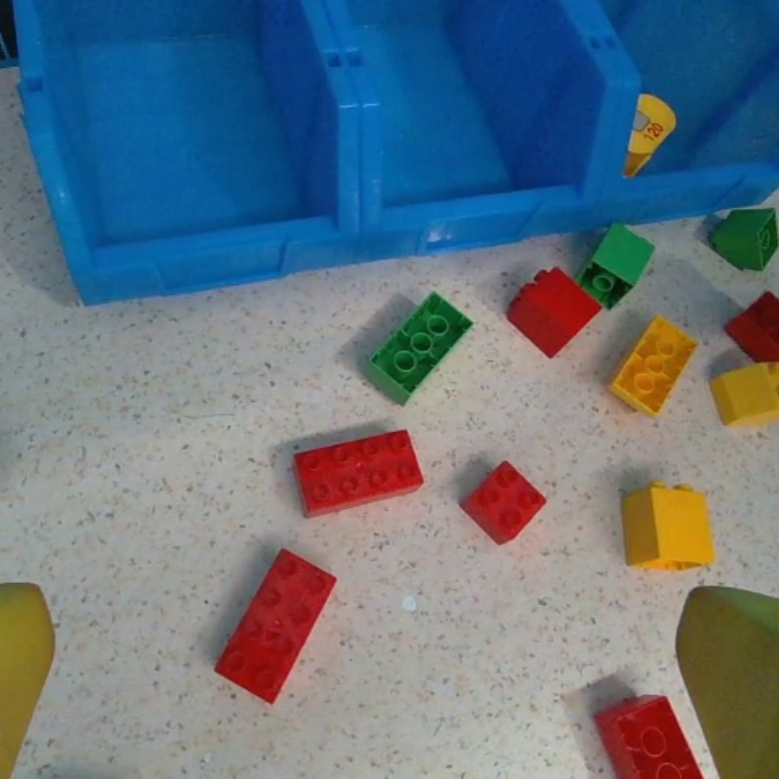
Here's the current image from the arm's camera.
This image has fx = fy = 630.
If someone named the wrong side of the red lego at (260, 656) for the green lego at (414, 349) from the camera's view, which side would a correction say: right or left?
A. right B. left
A
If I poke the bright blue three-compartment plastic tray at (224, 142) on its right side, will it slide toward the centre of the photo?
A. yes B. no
B
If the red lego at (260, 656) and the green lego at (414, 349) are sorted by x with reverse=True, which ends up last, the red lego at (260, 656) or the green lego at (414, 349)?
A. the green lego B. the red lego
B
